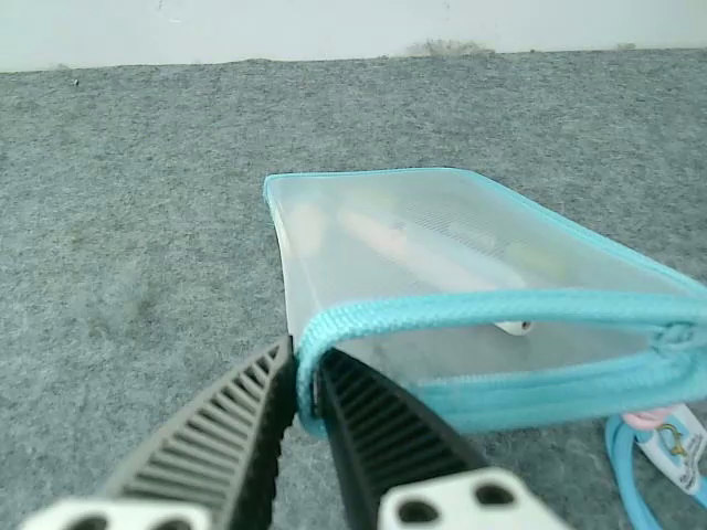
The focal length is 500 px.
Q1. For the log: distance between the spot at (27, 65) and the spot at (123, 345) (centimetres)? Roughly is fine.
A1. about 34 cm

Q2. For the log: distance between the spot at (624, 150) and the spot at (260, 398) (centimetres)? Roughly is fine.
A2. about 34 cm

Q3. For the log: distance between the spot at (51, 456) and the spot at (649, 75) (centimetres)? Roughly is fine.
A3. about 48 cm

Q4. depth check: the spot at (624, 150) vs the spot at (649, 75), which is farther
A4. the spot at (649, 75)

Q5. For this photo, is the spot at (123, 345) or the spot at (51, 456) closer to the camera?
A5. the spot at (51, 456)

Q6. Is the spot at (260, 398) at less than 20 cm from the camera? Reply YES or NO.
A6. YES

Q7. Find the depth of the spot at (548, 72). Answer in centimetres. Roughly is fine.
A7. about 41 cm

Q8. What's the range from the camera to the spot at (27, 65) (centimetres)? Roughly is fine.
A8. about 44 cm

